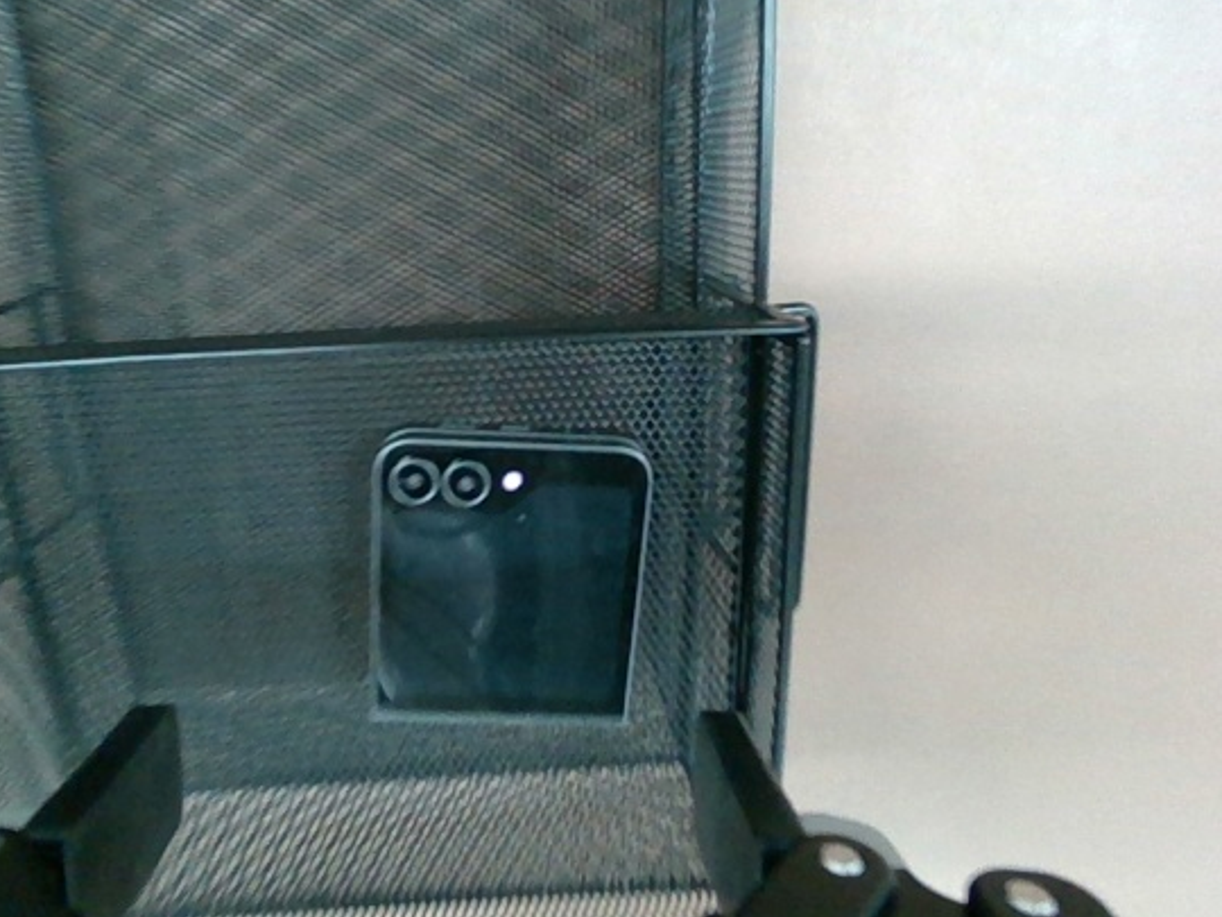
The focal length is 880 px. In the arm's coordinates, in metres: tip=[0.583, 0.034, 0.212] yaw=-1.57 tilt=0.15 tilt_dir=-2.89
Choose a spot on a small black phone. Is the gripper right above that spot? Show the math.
Small black phone: pixel (505, 533)
Where the gripper would land: (449, 570)
Error right in the picture ≈ 0.014 m
Error up in the picture ≈ 0.010 m
Picture right, in the arm's axes = (cos(yaw), sin(yaw)) = (cos(-1.57), sin(-1.57)) = (0.001, -1.000)
Picture up, in the arm's axes = (-sin(yaw), cos(yaw)) = (1.000, 0.001)
Move = error right × picture right + error up × picture up = 0.014 × (0.001, -1.000) + 0.010 × (1.000, 0.001) = (0.010, -0.014) m
Target = tip + move = (0.583, 0.034) + (0.010, -0.014) = (0.593, 0.020) m
Distance to move = √(0.010² + (-0.014)²) = 0.017 m
Lined up (within 0.02 m)? 0.017 < 0.02, so yes
